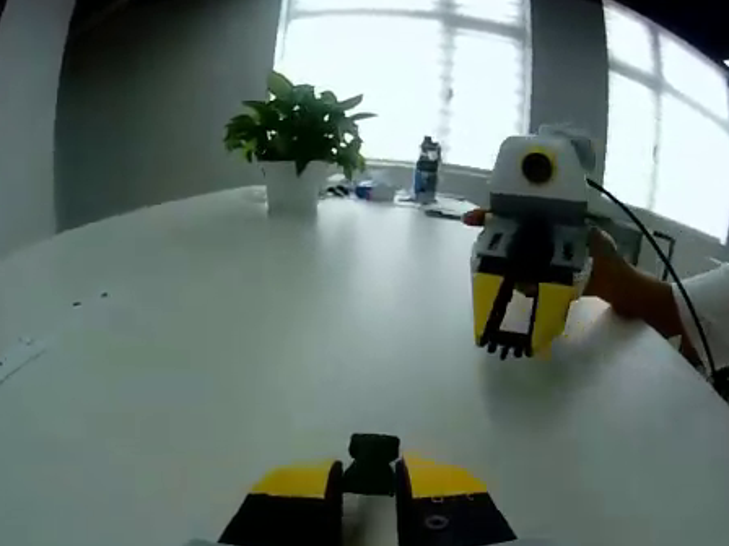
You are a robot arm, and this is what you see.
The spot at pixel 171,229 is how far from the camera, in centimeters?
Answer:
60.9 cm
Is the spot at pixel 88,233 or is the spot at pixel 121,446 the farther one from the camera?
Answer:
the spot at pixel 88,233
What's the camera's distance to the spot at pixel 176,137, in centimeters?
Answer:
216.1 cm
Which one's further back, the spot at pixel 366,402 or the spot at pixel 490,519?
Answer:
the spot at pixel 366,402
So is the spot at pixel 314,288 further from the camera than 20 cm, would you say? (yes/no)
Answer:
yes
